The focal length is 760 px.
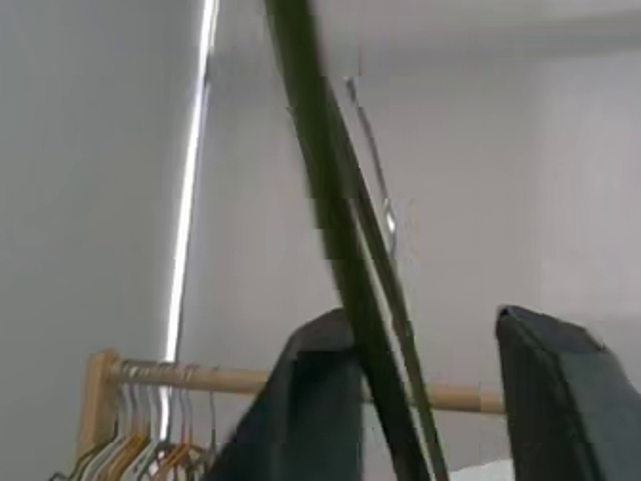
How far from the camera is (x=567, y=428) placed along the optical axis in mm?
69

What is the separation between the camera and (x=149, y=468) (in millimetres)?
808

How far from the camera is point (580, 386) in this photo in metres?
0.073

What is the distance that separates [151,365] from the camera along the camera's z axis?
2.781 feet

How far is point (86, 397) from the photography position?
84.0cm
